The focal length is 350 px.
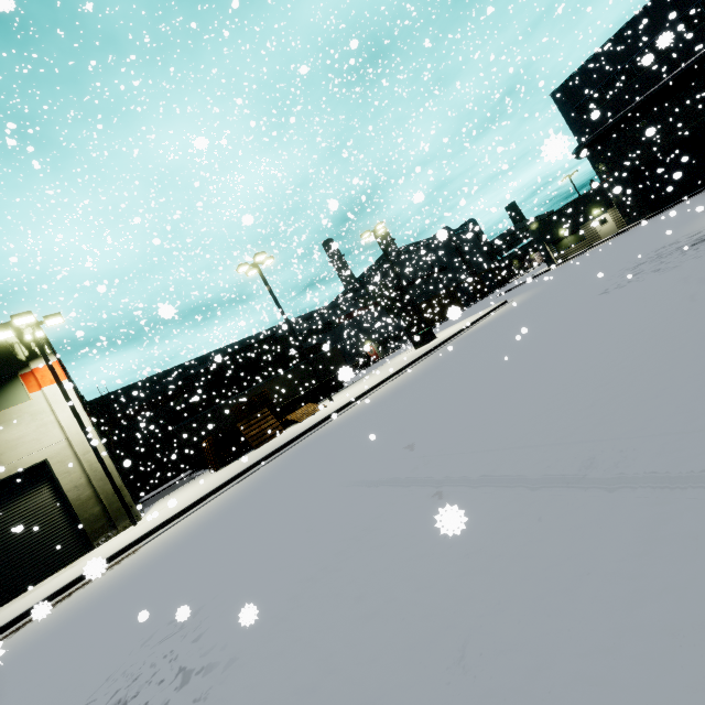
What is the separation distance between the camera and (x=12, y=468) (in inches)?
590

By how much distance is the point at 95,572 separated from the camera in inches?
73.5

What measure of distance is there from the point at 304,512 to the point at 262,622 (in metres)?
2.46

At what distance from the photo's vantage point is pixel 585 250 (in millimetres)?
35375

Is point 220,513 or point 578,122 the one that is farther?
point 578,122

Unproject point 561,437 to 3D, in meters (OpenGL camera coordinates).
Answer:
(2.25, -0.92, -3.80)

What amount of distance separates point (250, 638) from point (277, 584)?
721 millimetres

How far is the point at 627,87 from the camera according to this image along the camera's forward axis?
3062 centimetres

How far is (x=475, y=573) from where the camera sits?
263 centimetres

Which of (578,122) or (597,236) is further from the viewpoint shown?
(597,236)

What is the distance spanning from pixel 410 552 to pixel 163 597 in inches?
189

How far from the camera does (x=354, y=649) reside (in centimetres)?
254

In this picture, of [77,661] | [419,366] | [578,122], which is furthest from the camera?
[578,122]

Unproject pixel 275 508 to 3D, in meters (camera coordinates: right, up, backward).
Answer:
(-1.55, -3.15, -7.12)

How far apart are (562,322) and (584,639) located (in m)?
9.26

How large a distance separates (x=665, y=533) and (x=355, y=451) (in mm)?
6434

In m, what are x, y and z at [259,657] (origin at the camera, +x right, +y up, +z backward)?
(-0.80, -2.61, -3.02)

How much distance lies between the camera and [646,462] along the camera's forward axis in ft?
9.18

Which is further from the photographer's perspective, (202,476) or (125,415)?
(125,415)

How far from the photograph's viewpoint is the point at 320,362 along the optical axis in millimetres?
31703

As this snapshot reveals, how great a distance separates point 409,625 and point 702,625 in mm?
1638

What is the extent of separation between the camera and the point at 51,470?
15562mm

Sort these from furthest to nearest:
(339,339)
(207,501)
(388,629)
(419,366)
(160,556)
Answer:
(339,339)
(419,366)
(207,501)
(160,556)
(388,629)
